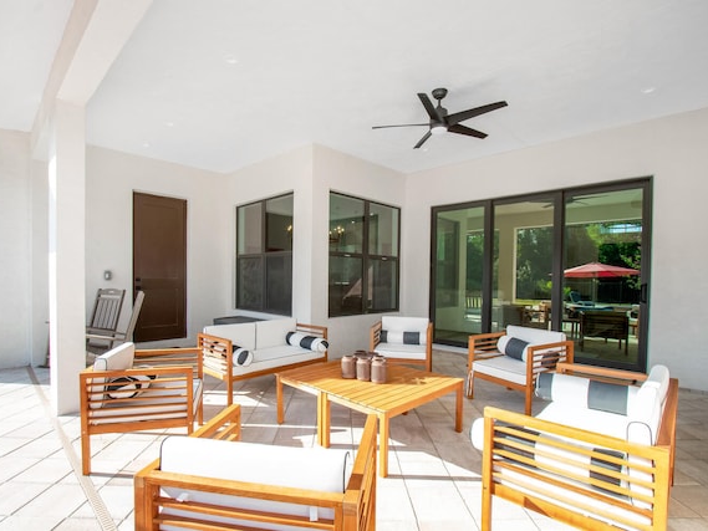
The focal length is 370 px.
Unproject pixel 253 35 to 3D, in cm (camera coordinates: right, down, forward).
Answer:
(-77, -176, 283)

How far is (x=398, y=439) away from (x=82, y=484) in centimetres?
203

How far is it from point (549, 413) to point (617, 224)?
11.3 feet

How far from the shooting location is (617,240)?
4595mm

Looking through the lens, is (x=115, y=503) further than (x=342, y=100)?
No

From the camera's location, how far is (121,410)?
2.35 meters

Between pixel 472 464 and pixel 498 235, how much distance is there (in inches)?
156

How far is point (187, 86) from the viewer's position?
361cm

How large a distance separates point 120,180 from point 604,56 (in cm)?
615

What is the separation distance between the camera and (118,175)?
5563 millimetres

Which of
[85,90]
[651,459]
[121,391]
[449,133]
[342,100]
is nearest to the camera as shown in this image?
[651,459]

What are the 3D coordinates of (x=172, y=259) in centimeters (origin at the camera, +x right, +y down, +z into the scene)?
(-301, -10, 619)

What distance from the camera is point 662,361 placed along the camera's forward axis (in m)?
4.17

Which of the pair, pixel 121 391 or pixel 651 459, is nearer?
pixel 651 459

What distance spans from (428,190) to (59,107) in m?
4.98

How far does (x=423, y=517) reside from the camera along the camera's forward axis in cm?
190

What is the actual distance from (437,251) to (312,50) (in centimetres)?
410

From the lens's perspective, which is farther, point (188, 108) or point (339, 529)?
point (188, 108)

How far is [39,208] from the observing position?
4.87 m

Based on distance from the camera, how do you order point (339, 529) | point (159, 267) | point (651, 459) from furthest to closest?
point (159, 267), point (651, 459), point (339, 529)

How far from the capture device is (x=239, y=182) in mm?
6525

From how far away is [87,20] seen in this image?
226cm

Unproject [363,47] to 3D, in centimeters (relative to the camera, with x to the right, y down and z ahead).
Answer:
(8, -175, 296)
